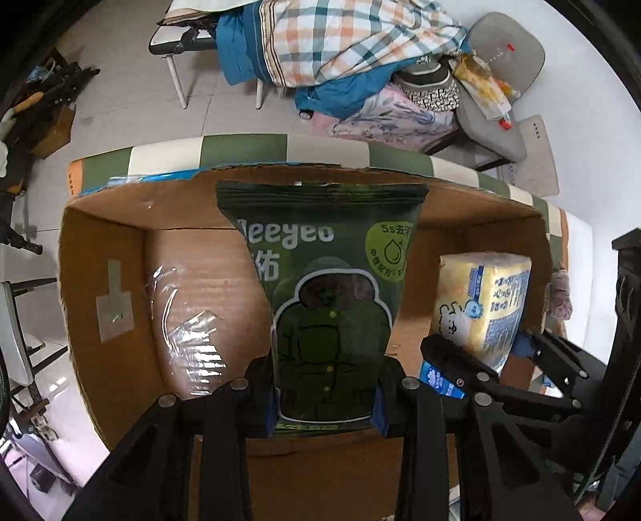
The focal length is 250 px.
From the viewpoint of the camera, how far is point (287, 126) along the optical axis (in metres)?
0.885

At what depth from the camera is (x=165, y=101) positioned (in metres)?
0.736

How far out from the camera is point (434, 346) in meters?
0.126

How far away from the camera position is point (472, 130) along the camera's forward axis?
616mm

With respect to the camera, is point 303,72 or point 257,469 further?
point 303,72

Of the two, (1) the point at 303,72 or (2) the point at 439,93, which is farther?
(2) the point at 439,93

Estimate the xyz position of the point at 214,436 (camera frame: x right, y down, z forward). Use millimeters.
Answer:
(-29, 44, 51)

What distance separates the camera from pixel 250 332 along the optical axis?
198 mm

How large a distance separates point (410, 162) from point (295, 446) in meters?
0.325

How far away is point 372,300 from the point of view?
7.6 cm

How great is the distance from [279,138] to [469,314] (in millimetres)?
205

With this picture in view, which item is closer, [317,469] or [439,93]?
[317,469]

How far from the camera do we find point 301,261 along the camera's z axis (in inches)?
2.88

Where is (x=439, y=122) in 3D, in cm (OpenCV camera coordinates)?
(41.3, -53.3, 67.6)

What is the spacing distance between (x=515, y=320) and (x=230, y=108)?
113.2cm

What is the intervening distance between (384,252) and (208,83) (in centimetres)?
122.9

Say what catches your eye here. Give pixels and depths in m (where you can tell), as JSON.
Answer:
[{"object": "dark green wipes pack", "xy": [329, 297], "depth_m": 0.074}, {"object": "tissue pack", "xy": [481, 305], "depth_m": 0.110}, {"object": "open cardboard box", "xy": [120, 321], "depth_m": 0.130}, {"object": "grey seat", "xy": [526, 61]}]

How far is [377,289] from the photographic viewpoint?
0.075 metres
